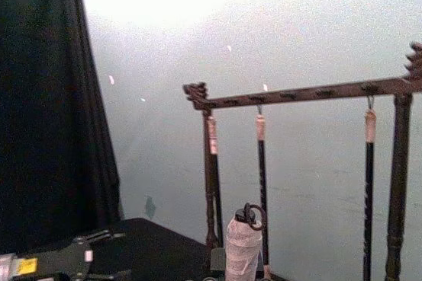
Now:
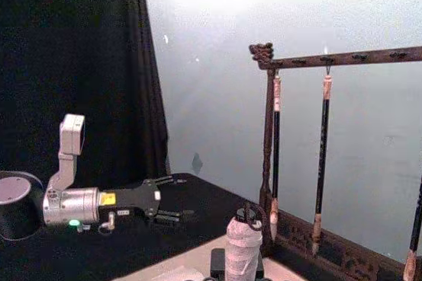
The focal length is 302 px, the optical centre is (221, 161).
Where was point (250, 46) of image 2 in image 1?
[184, 86]
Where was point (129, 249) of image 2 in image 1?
out of view
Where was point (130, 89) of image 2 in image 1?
[76, 132]
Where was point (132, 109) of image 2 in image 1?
[79, 153]
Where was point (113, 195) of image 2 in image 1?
[33, 260]
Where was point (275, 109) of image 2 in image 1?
[212, 151]
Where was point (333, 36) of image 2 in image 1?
[271, 73]
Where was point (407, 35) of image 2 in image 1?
[339, 70]
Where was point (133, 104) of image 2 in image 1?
[80, 148]
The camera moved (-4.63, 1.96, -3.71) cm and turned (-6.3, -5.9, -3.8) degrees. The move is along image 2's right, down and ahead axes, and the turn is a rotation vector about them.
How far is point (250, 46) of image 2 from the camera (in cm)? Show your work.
Match in image 1: (184, 86)
Lens distortion: small
With the camera's turn undone = (184, 86) rotated by (6.3, 5.9, 3.8) degrees = (221, 49)
Disparity in x = 221 − 250 = -29 px
Pixels from centre = 221 − 221 = 0 px
Depth = (focal length × move right − pixels from centre × move ahead) ÷ disparity = (302 × (-4.63) − 0 × (-3.71)) ÷ (-29) = (-1398.26 − 0) ÷ (-29) = -1398.26 ÷ (-29) = 48.2 cm
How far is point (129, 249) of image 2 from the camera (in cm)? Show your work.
Match in image 1: out of view, so can't triangulate
Estimated depth ≈ 59.4 cm
